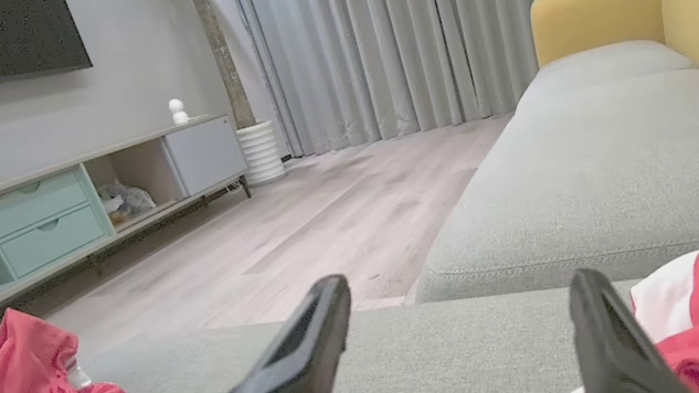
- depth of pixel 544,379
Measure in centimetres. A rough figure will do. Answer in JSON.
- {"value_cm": 30}
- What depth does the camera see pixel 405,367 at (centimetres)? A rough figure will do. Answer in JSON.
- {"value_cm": 37}
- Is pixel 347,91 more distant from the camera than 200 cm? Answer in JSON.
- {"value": true}
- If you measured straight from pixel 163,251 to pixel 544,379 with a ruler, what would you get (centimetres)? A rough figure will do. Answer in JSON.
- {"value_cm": 260}
